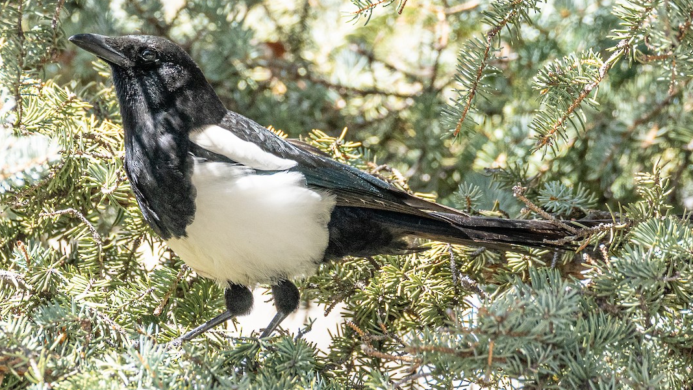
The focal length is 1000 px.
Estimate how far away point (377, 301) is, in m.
0.74
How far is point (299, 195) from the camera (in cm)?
73.8
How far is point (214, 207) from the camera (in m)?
0.71
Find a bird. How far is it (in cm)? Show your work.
Position in the image: (260, 190)
Edges: (73, 41), (556, 248)
Size in the image = √((556 − 73)² + (248 − 41)²) = 525 px
True size ≈ 39.0 cm
Depth = focal length × true size / size in the image = 1000 × 39.0 / 525 = 74.3 cm
